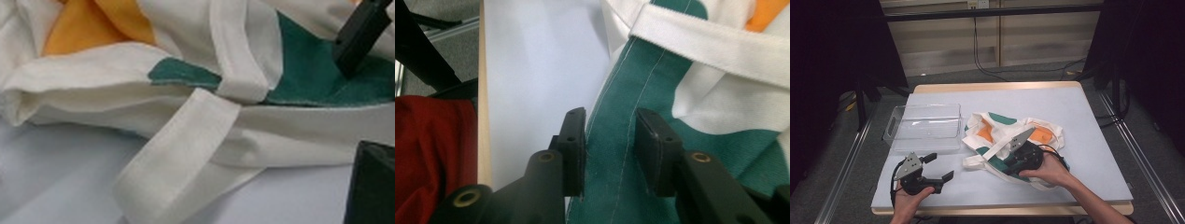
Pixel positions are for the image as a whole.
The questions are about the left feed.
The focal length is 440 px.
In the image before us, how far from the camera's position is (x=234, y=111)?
0.698ft

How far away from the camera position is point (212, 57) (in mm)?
256

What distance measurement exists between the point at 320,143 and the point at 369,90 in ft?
0.13

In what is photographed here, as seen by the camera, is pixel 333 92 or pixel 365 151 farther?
pixel 333 92

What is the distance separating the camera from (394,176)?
0.282 feet

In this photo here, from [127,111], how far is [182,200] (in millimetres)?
55

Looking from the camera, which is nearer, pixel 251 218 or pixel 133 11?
pixel 251 218

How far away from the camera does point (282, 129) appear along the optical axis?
235 millimetres

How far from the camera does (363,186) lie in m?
0.09

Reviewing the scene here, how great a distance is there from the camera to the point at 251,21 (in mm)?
278

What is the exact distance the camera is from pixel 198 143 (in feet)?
0.63

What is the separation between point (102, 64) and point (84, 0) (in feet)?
0.18

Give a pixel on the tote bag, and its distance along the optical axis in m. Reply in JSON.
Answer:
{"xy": [139, 44], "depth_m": 0.254}

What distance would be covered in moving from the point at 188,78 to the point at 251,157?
5.1 centimetres

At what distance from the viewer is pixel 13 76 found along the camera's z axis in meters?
0.22

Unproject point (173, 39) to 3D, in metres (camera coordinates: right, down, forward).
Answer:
(-0.015, -0.042, 0.262)

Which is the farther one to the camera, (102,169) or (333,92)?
(333,92)

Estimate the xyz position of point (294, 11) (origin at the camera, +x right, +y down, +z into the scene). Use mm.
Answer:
(67, -71, 338)
